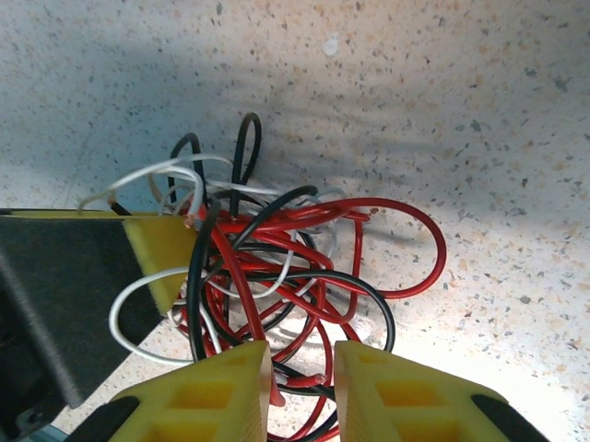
What is the depth value of the spot at (286, 223)?

Around 5.4 inches

Where along the depth axis is the spot at (530, 338), counting from the camera?

Around 5.8 inches

How far is the spot at (395, 34) located from the spot at (11, 282)?

Around 6.4 inches

Next: depth of the spot at (500, 121) minus depth of the spot at (11, 282).

Around 1.9 inches

Estimate, in the real 3D scene, the distance from the spot at (500, 121) to the spot at (463, 165).

Around 0.8 inches

